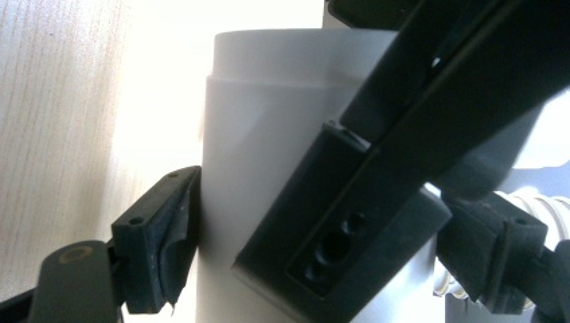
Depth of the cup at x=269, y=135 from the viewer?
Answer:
61 mm
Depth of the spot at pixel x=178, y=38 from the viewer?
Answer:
171 mm
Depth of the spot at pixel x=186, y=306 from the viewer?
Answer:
204 mm
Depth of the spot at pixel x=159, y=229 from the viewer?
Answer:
68 mm
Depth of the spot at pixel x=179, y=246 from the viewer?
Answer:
72 mm
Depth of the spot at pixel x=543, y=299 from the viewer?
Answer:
61 mm
